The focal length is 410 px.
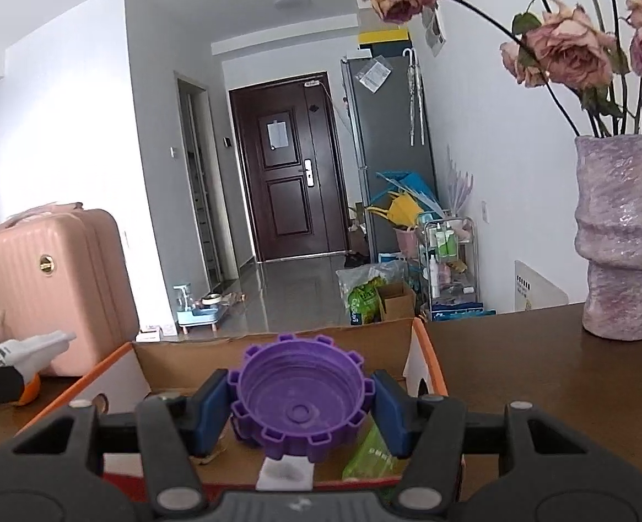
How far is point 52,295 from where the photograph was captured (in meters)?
0.462

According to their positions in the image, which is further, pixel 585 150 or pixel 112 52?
pixel 112 52

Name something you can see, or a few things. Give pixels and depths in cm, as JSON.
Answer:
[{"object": "purple toothed cap", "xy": [303, 399], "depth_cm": 13.1}, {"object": "green packet", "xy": [372, 457], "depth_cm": 28.5}]

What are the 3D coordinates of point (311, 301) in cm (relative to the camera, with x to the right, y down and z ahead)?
(-7.9, 32.7, 328.3)

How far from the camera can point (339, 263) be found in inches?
171.10

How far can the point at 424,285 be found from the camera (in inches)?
84.19

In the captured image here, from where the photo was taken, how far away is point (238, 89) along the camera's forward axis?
4.517 metres

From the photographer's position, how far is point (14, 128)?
2.586m

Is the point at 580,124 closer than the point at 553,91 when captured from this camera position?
Yes

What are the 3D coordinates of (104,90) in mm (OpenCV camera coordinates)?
(-1533, -1252, 2476)

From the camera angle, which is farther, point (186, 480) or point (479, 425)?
point (479, 425)

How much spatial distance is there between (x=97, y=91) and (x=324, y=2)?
2.340 m

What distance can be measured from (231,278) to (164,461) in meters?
4.229

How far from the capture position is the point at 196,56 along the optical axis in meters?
3.742

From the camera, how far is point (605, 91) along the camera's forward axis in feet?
1.057

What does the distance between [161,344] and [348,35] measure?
4650 mm

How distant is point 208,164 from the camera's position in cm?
402.0

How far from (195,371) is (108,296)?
19.8cm
